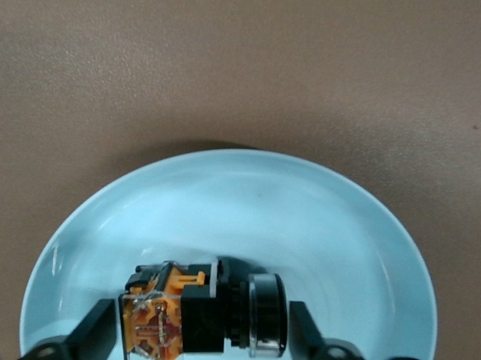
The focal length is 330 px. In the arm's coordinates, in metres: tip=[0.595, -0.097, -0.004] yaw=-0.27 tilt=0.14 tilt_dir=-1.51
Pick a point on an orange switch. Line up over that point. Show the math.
Orange switch: pixel (194, 318)
Spot straight below the gripper: (201, 319)
Offset right in the image ≈ -0.002 m
Offset up in the image ≈ 0.021 m
Image right, in the arm's axes = (cos(yaw), sin(yaw)) = (cos(-0.27), sin(-0.27)) = (0.964, -0.267)
Image up, in the arm's axes = (-sin(yaw), cos(yaw)) = (0.267, 0.964)
Move = offset right * image right + offset up * image up = -0.002 * (0.964, -0.267) + 0.021 * (0.267, 0.964) = (0.004, 0.021) m
Target = tip + move = (0.595, -0.097) + (0.004, 0.021) = (0.599, -0.076) m
Length of the move = sqrt(0.004^2 + 0.021^2) = 0.021 m
Lined up before the move (within 0.02 m)? 0.021 >= 0.02, so no
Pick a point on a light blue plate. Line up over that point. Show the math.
Light blue plate: pixel (244, 203)
Spot straight below the gripper: (201, 319)
Offset right in the image ≈ 0.021 m
Offset up in the image ≈ 0.062 m
Image right, in the arm's axes = (cos(yaw), sin(yaw)) = (cos(-0.27), sin(-0.27)) = (0.964, -0.267)
Image up, in the arm's axes = (-sin(yaw), cos(yaw)) = (0.267, 0.964)
Move = offset right * image right + offset up * image up = 0.021 * (0.964, -0.267) + 0.062 * (0.267, 0.964) = (0.037, 0.054) m
Target = tip + move = (0.595, -0.097) + (0.037, 0.054) = (0.632, -0.043) m
Length of the move = sqrt(0.037^2 + 0.054^2) = 0.065 m
Lined up before the move (within 0.02 m)? 0.065 >= 0.02, so no
